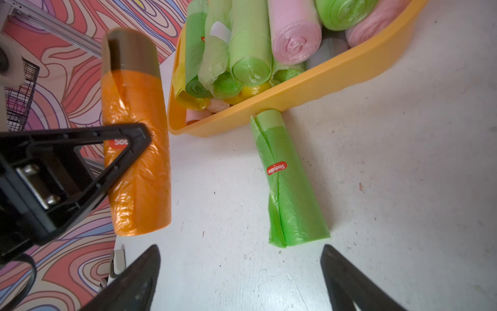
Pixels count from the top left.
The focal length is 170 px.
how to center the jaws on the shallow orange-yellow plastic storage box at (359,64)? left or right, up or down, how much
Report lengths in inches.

Roughly 3.9 in to the right and 3.4 in up.

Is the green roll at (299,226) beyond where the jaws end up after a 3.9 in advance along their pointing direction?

Nope.

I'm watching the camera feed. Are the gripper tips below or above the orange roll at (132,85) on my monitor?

The gripper tips appear below the orange roll at (132,85) in the frame.

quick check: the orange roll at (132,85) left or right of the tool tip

For the orange roll at (132,85), it's left.

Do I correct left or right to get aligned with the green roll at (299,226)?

Right, judging by the image.

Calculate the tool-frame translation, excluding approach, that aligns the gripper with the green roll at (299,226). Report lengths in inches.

To center the green roll at (299,226) on the tool axis, the gripper moves 2.2 in to the right and 1.7 in down.

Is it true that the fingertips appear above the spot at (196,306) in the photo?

Yep.

